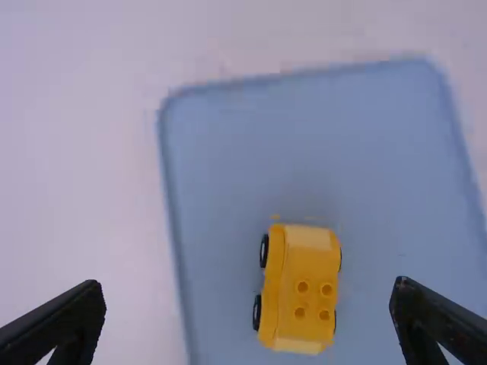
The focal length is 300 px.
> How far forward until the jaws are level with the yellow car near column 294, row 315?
About 6 centimeters, forward only.
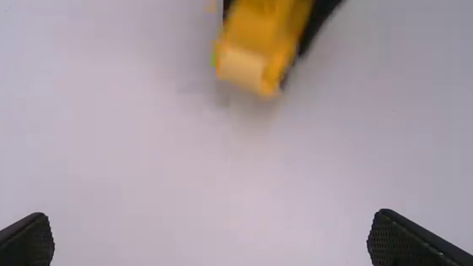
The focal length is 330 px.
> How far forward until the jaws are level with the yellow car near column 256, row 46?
About 15 centimeters, forward only.
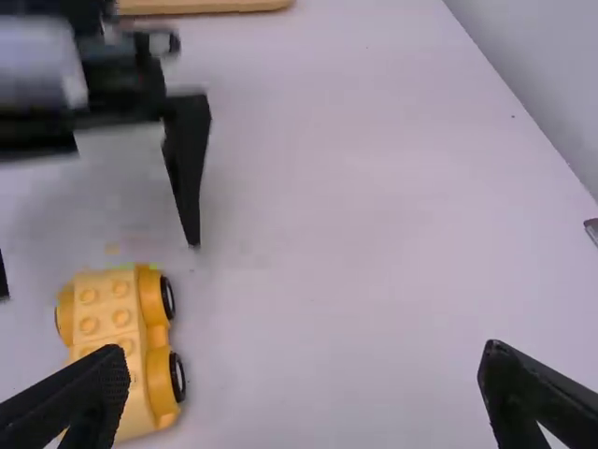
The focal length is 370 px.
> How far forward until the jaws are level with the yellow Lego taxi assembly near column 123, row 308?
About 9 centimeters, forward only.
